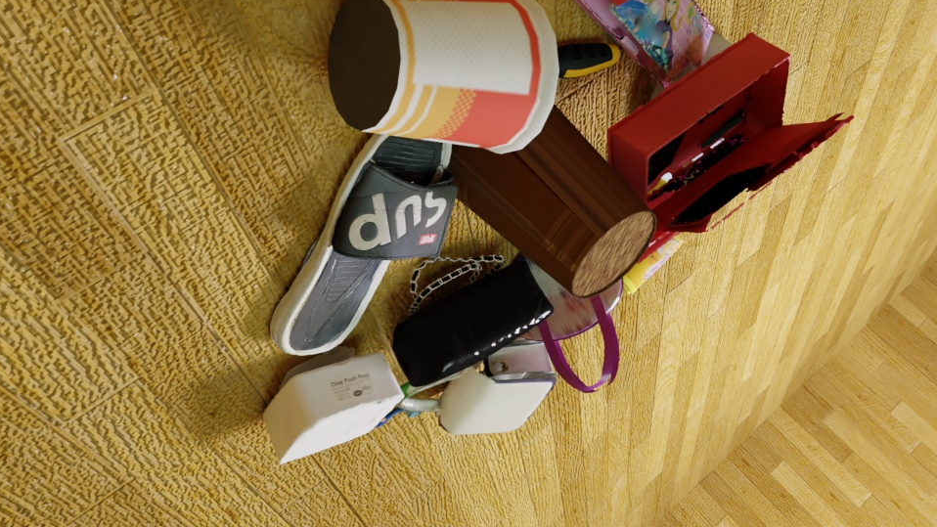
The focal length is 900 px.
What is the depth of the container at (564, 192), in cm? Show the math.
Opposite edges: (455, 146), (594, 294)
Real size ≈ 18.5 cm
Size in pixels = √((594 − 455)² + (294 − 146)²) = 203 px
Depth = focal length × real size ÷ size in pixels = 900 × 18.5 ÷ 203 = 82.0 cm
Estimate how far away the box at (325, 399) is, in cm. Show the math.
Opposite edges: (265, 427), (395, 376)
Real size ≈ 13.7 cm
Size in pixels = √((395 − 265)² + (427 − 376)²) = 140 px
Depth = focal length × real size ÷ size in pixels = 900 × 13.7 ÷ 140 = 88.1 cm
